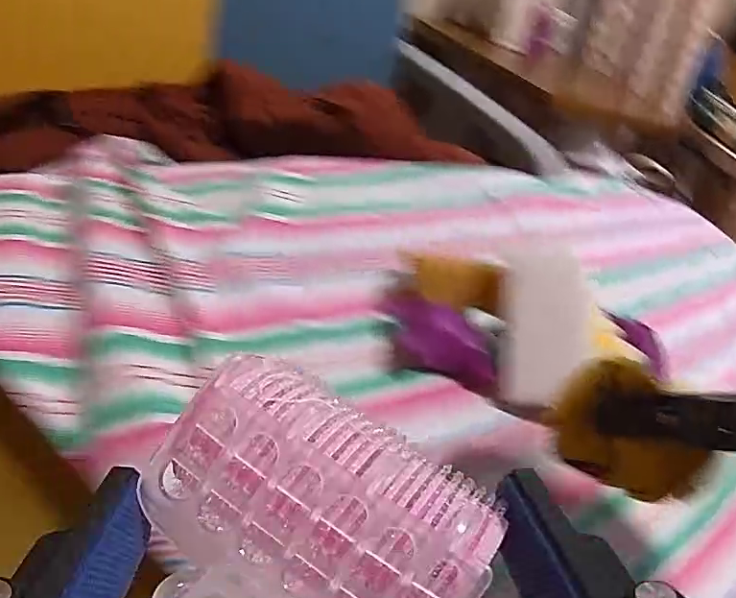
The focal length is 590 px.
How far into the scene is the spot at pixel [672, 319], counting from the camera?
515 millimeters
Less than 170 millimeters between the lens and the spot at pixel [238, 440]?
Yes
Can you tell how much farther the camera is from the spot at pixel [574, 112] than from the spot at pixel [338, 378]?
695 millimeters
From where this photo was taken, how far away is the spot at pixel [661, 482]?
238 millimeters
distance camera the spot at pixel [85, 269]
333 millimeters
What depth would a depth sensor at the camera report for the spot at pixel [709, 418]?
196 millimeters
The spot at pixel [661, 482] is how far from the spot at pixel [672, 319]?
325 millimeters
